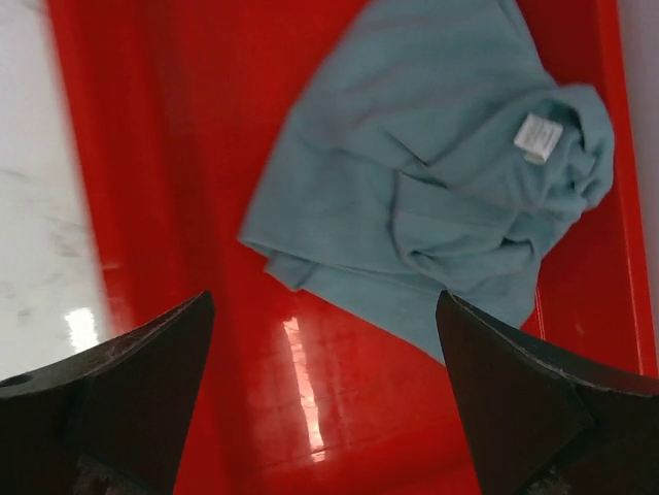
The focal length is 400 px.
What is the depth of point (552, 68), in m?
0.255
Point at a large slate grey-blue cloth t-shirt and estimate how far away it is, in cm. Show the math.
Location: (399, 195)
Opposite edges: (348, 310), (527, 28)
Span in pixels = sqrt((527 - 348)^2 + (310 - 28)^2) = 334 px
Real span: about 21.2 cm
Depth = focal length * real span / span in pixels = 400 * 21.2 / 334 = 25.4 cm
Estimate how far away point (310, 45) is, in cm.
26.5
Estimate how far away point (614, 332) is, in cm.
25.2
